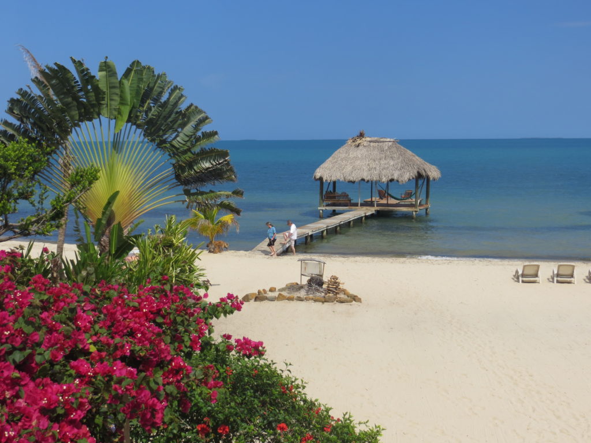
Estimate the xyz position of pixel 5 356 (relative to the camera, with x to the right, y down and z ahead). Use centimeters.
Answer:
(-163, 76, 330)

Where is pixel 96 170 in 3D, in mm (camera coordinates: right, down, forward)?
(-2435, -626, 7180)

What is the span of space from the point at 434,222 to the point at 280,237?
37.9ft

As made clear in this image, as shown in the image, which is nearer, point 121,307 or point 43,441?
point 43,441

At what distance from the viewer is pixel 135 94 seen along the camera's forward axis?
390 inches

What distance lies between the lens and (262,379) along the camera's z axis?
18.0 ft

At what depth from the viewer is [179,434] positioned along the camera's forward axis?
4.54 m

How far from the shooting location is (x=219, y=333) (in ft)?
34.1

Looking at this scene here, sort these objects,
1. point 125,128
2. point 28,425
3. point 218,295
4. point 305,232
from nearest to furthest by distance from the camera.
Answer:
point 28,425 < point 125,128 < point 218,295 < point 305,232

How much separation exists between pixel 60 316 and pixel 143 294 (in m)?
0.77

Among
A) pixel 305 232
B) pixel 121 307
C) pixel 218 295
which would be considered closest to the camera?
pixel 121 307

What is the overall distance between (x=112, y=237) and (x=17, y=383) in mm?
5519

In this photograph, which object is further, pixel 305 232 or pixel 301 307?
pixel 305 232

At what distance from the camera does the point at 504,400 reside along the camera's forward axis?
7805 millimetres

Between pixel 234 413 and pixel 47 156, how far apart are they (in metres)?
5.41

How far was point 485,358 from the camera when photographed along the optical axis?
9.24m

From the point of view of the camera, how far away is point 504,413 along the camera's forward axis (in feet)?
24.4

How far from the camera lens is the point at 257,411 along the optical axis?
509 centimetres

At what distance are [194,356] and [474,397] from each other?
15.3 feet

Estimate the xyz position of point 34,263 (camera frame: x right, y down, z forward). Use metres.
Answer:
(-2.52, 0.40, 5.67)

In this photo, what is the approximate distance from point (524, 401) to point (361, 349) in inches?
106

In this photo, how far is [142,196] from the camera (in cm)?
1038

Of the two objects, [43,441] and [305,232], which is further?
[305,232]
